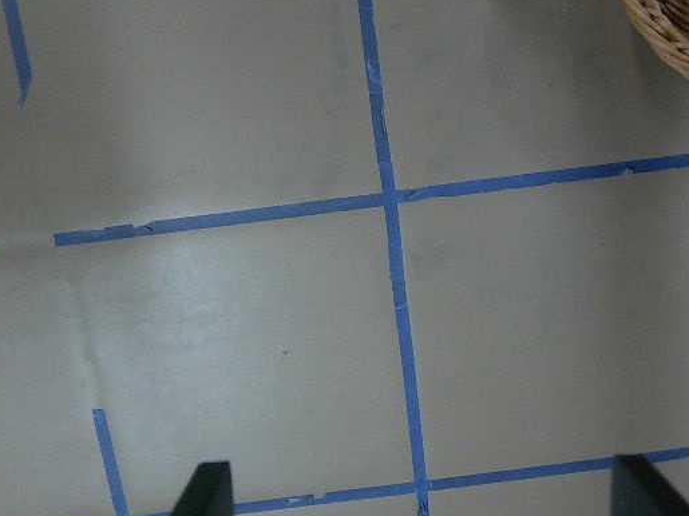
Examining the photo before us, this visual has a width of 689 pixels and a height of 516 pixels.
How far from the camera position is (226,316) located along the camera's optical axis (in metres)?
0.48

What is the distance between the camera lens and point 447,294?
1.547 feet

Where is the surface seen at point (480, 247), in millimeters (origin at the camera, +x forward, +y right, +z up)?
(463, 102, 8)

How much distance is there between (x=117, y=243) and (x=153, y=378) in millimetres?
109

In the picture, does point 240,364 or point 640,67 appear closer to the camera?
point 640,67

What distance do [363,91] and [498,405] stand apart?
10.43 inches

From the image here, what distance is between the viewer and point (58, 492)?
0.52 metres

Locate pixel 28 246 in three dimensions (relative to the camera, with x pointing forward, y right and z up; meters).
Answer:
(0.470, -0.233, 0.009)

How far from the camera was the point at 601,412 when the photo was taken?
1.615 feet

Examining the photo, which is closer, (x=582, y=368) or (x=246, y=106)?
(x=246, y=106)

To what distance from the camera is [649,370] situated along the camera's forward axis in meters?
0.48

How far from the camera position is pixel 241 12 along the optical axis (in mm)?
429

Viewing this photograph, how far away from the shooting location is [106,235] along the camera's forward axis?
46.6 cm

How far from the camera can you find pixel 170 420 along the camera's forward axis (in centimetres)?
49.9

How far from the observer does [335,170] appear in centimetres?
45.2

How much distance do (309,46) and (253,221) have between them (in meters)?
0.13

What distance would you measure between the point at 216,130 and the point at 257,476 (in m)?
0.28

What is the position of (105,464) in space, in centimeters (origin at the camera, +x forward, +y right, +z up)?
(50.9, -19.1, -16.6)

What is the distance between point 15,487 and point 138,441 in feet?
0.36

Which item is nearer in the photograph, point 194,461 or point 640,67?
point 640,67
